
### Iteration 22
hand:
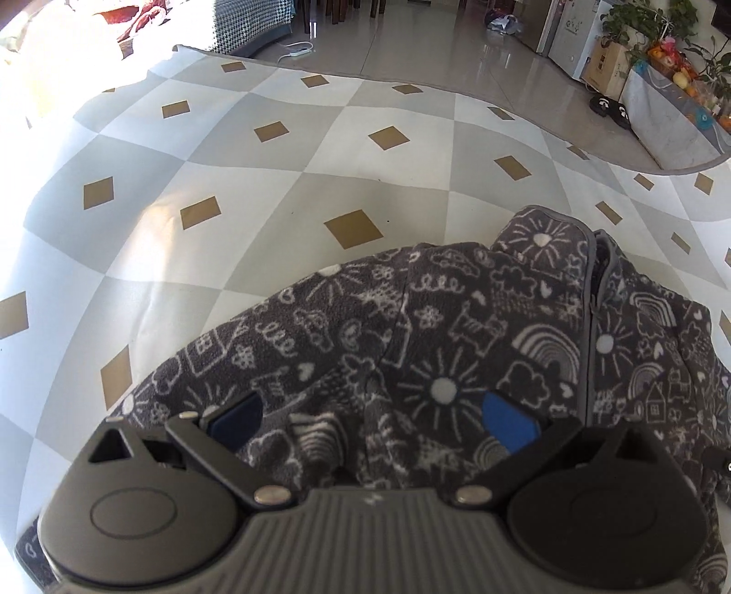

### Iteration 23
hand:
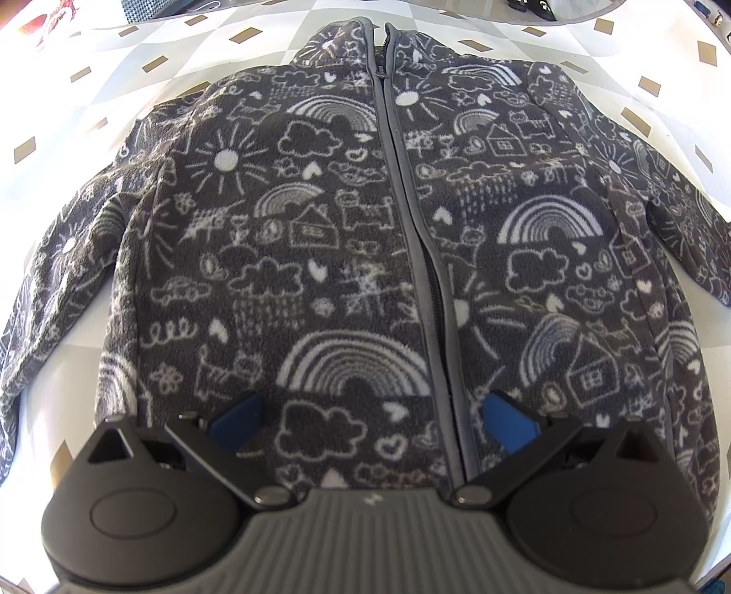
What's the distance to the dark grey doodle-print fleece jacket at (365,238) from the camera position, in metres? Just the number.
0.179
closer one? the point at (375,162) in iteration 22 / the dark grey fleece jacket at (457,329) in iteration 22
dark grey fleece jacket at (457,329) in iteration 22
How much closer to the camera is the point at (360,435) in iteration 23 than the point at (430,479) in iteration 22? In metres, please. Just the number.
0.022
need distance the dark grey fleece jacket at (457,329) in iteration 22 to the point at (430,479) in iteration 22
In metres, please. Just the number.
0.090
